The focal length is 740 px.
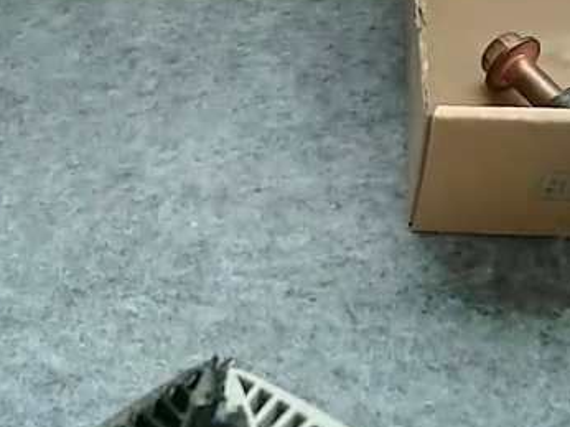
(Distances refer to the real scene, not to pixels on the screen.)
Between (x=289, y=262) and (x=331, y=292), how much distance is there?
0.055 feet

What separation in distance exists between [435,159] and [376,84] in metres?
0.08

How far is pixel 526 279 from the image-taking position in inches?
8.68

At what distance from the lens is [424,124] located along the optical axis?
0.645 feet

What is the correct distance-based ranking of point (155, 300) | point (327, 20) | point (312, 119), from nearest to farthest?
point (155, 300)
point (312, 119)
point (327, 20)

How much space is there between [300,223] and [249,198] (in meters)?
0.02

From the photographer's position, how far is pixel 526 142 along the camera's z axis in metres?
0.20

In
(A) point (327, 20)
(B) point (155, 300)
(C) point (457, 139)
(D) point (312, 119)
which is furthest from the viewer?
(A) point (327, 20)

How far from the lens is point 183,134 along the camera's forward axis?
26.2 centimetres

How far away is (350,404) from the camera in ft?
0.65

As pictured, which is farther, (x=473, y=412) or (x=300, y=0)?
(x=300, y=0)

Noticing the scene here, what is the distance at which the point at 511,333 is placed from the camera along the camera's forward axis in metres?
0.21

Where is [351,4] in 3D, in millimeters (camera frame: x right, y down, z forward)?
(26, -82, 300)

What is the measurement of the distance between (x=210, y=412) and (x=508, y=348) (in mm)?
116

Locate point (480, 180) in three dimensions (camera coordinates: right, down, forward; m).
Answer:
(0.054, -0.009, 0.209)

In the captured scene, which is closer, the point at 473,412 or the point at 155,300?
the point at 473,412

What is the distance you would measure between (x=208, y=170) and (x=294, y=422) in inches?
5.99

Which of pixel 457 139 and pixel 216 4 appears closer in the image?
pixel 457 139

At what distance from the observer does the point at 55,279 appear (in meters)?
0.23

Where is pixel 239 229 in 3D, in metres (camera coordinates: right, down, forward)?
(-0.014, 0.005, 0.236)

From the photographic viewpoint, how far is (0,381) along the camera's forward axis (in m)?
0.21

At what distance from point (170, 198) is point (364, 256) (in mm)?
67

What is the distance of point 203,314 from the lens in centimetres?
21.8
